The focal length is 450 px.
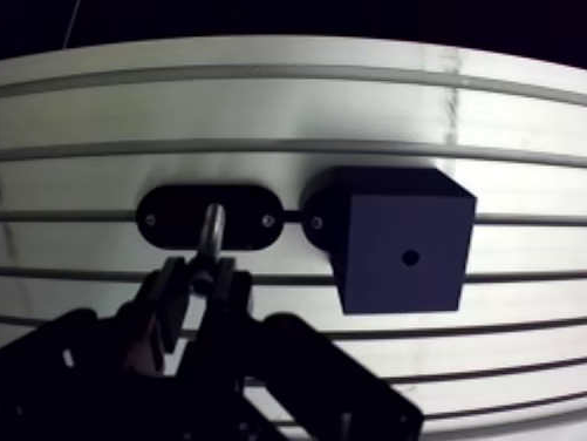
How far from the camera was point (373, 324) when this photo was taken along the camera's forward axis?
349mm

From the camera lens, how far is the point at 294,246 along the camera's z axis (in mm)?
325

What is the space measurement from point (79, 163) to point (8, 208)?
79 mm

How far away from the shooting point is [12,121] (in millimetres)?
285

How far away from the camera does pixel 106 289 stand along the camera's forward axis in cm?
33.3

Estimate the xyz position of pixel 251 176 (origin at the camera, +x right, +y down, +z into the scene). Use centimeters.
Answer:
(-2.9, -3.0, 30.7)

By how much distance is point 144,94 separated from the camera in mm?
284

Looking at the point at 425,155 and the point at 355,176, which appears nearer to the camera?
the point at 355,176

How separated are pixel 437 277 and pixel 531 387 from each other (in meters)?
0.237

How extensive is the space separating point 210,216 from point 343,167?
128mm

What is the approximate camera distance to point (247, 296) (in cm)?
15.2

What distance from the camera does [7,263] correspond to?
324mm

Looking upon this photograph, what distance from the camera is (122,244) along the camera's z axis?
1.053 feet

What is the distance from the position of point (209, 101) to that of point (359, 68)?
0.337 feet

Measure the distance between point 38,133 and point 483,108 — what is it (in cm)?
32.3

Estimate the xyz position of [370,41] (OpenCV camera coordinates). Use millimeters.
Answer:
(51, -118, 277)

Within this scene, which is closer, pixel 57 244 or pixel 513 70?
pixel 513 70

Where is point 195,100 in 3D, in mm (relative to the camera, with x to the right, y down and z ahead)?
(-65, -80, 287)

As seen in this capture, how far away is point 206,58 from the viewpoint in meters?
0.278

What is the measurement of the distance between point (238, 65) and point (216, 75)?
1.7 cm

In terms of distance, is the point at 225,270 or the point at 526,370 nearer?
the point at 225,270

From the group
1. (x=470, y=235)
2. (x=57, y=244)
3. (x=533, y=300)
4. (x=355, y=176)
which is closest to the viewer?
(x=470, y=235)

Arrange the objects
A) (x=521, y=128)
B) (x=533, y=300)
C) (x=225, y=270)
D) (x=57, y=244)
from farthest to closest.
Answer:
(x=533, y=300)
(x=57, y=244)
(x=521, y=128)
(x=225, y=270)
